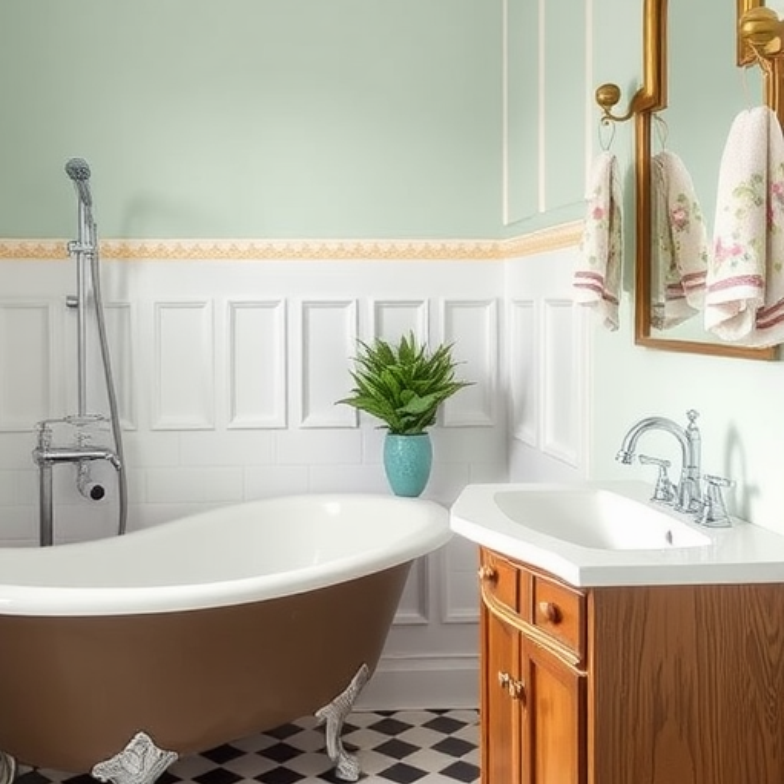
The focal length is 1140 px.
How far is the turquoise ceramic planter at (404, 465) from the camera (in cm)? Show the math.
Endpoints: (409, 434), (409, 498)
Physical size ~ 20.1 cm
Size in the image = 498 - 434 = 64 px
Depth = focal length * physical size / size in the image = 1140 * 20.1 / 64 = 358.0 cm
